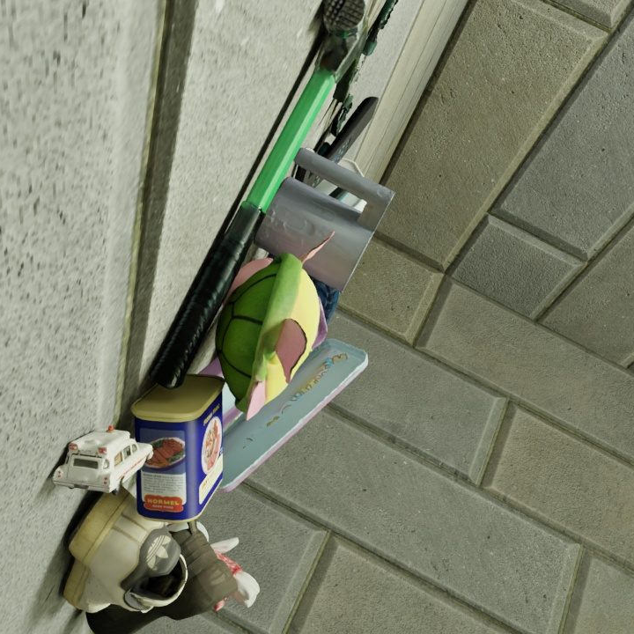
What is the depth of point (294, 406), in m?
0.77
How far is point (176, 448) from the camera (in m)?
0.65
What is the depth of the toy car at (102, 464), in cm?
55.2
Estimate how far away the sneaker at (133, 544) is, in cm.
74.5
